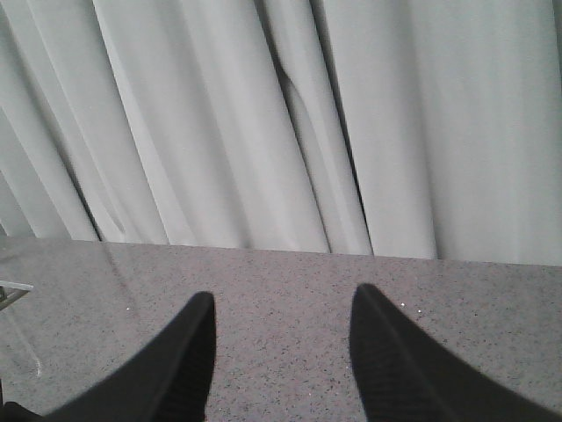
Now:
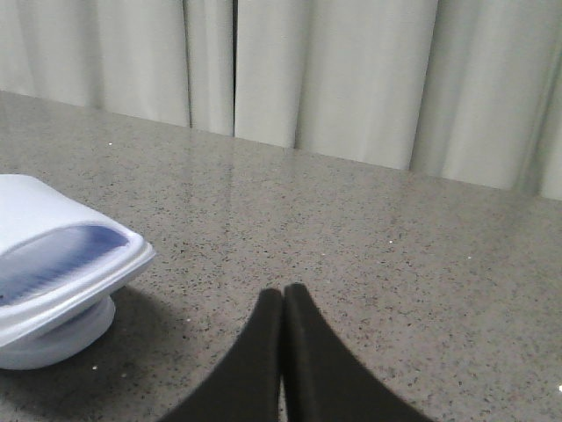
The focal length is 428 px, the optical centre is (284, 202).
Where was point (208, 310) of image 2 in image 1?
out of view
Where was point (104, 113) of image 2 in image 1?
[255, 253]
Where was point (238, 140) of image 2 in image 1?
[379, 260]
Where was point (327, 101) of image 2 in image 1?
[462, 207]
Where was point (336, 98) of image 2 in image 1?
[471, 203]
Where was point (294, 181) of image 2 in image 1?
[451, 312]
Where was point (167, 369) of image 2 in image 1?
out of view
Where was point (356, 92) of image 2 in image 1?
[492, 196]
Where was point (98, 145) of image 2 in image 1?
[260, 299]
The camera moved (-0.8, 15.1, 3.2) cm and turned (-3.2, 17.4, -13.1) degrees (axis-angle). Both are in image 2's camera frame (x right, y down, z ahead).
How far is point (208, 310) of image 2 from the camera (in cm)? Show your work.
In image 1: out of view, so can't triangulate
Depth ≈ 30.9 cm
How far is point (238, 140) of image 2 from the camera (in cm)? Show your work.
In image 1: (379, 260)
Lens distortion: small
With the camera's turn undone = (379, 260) rotated by (3.2, -17.4, 13.1) degrees = (236, 240)
Parallax in y = 240 − 140 = 100 px
Pixels from centre = 240 − 202 = 38 px
Depth = (focal length × move down − pixels from centre × move ahead) / parallax = (428 × 15.1 − 38 × 3.2) / 100 = (6462.8 − 121.6) / 100 = 6341.2 / 100 = 63.4 cm
